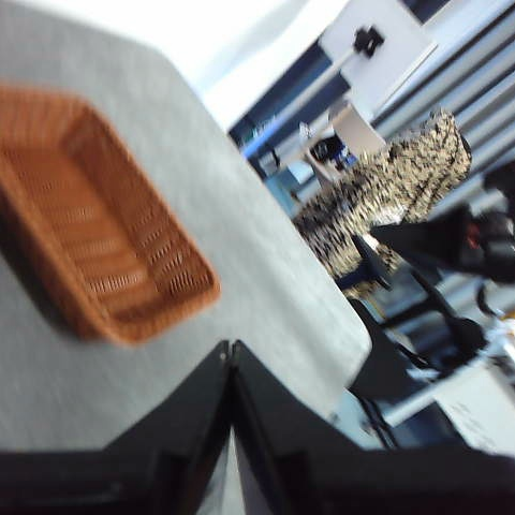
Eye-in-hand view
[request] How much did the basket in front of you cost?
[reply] Can't tell from the photo.
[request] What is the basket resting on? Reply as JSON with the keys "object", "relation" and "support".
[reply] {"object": "basket", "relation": "on", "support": "table"}
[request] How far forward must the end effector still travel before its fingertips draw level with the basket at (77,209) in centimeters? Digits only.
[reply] 40.1
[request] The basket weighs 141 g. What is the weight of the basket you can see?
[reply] The basket weighs 141 g.
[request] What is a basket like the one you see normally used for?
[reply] Holding or carrying things.
